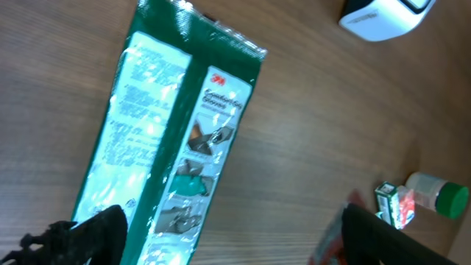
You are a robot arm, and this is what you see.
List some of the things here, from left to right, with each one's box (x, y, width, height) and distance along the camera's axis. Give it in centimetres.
green glove package: [73, 0, 193, 265], 22.3 cm
white plastic device: [339, 0, 97, 41], 29.2 cm
small green box: [375, 182, 26, 47], 44.0 cm
bottle with green cap: [406, 172, 63, 47], 43.8 cm

